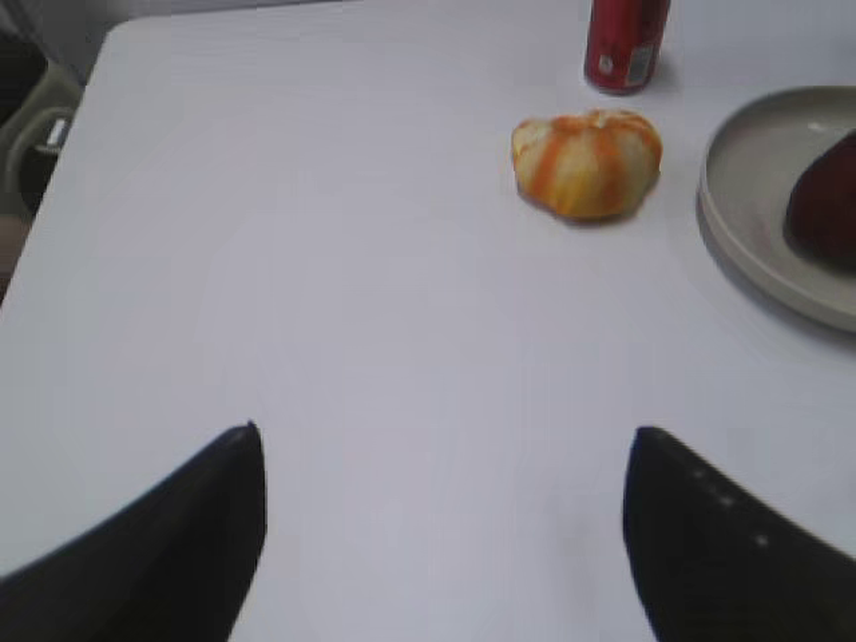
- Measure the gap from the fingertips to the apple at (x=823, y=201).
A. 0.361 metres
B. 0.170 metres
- A
